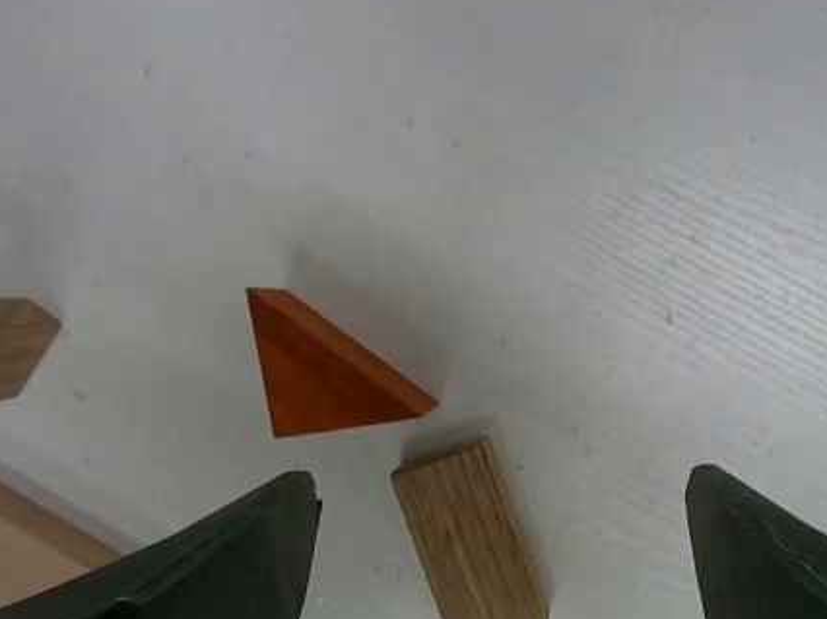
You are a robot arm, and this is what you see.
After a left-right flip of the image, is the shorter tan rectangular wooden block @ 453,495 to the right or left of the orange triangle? Left.
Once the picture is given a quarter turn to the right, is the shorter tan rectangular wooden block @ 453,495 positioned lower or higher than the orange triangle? Lower.
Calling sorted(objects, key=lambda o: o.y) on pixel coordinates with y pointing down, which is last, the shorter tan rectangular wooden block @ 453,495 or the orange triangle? The shorter tan rectangular wooden block.
